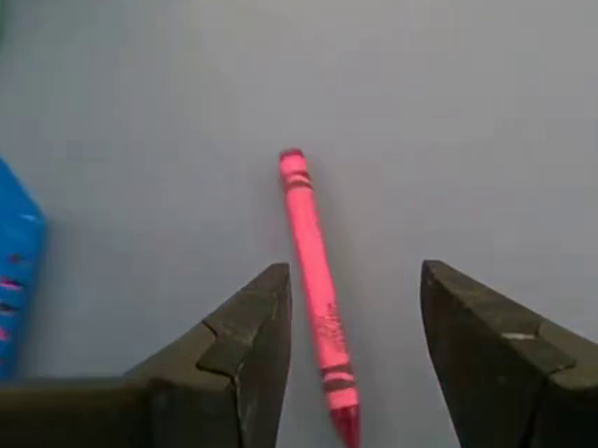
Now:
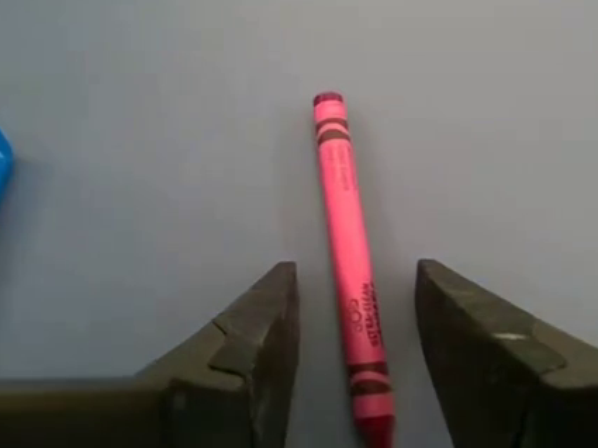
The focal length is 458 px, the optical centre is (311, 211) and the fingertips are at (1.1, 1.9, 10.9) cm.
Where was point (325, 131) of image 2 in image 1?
[290, 182]
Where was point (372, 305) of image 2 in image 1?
[336, 320]
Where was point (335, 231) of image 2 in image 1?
[303, 261]
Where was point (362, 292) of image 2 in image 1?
[326, 310]
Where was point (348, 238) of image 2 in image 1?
[313, 266]
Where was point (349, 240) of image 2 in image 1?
[315, 268]
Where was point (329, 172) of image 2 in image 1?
[296, 214]
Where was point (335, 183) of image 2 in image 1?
[301, 222]
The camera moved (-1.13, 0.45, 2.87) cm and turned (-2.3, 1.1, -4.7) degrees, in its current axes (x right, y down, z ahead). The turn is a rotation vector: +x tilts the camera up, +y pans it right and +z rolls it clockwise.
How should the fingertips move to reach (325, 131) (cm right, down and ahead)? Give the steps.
Same point in image 1: (290, 182)
Lens distortion: small
Corrected for the turn = (290, 182) rotated by (2.3, -1.1, 4.7) degrees = (284, 161)
Shift in x = 284 - 325 = -41 px
Pixels from centre = 284 - 311 = -27 px
Depth = (focal length * move right - pixels from centre * move ahead) / shift = (458 * (-1.13) - (-27) * 2.87) / (-41) = (-517.54 - (-77.49)) / (-41) = -440.05 / (-41) = 10.7 cm
Right of the camera = (x - centre x) * depth / focal length = (325 - 311) * 10.7 / 458 = 0.3 cm
Down from the camera = (y - centre y) * depth / focal length = (131 - 211) * 10.7 / 458 = -1.9 cm
Offset = (right, down, depth) - fingertips = (0.3, -1.9, 10.7) - (1.1, 1.9, 10.9) = (-0.8, -3.8, -0.2) cm
Between the fingers? no
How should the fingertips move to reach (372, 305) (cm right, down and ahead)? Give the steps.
Same point in image 1: (336, 320)
Lens distortion: small
Corrected for the turn = (336, 320) rotated by (2.3, -1.1, 4.7) degrees = (319, 302)
Shift in x = 319 - 372 = -53 px
Pixels from centre = 319 - 311 = 8 px
Depth = (focal length * move right - pixels from centre * move ahead) / shift = (458 * (-1.13) - 8 * 2.87) / (-53) = (-517.54 - 22.96) / (-53) = -540.5 / (-53) = 10.2 cm
Right of the camera = (x - centre x) * depth / focal length = (372 - 311) * 10.2 / 458 = 1.4 cm
Down from the camera = (y - centre y) * depth / focal length = (305 - 211) * 10.2 / 458 = 2.1 cm
Offset = (right, down, depth) - fingertips = (1.4, 2.1, 10.2) - (1.1, 1.9, 10.9) = (0.3, 0.2, -0.7) cm
Between the fingers? yes
